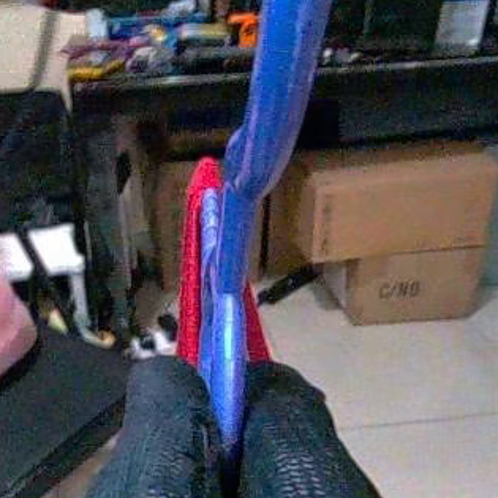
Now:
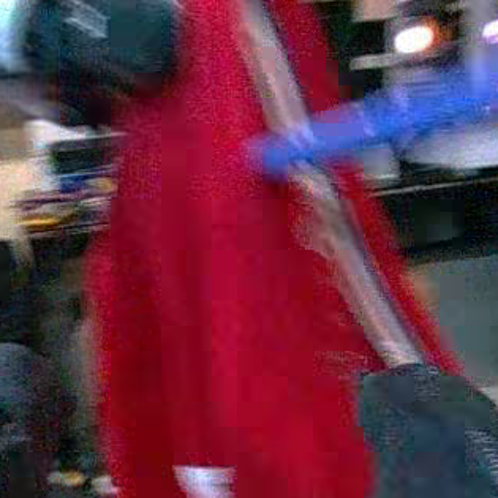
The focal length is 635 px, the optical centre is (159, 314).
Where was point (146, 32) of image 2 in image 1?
out of view
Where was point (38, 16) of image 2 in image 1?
out of view
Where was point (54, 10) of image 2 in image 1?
out of view
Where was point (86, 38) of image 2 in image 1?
out of view
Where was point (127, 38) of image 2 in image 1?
out of view
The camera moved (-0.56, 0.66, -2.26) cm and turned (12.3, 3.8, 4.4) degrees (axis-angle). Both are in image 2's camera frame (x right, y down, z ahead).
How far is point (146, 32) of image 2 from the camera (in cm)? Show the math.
Match in image 1: out of view, so can't triangulate
Depth ~ 20.6 cm
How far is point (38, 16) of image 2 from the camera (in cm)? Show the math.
Match in image 1: out of view, so can't triangulate
Depth ~ 25.1 cm
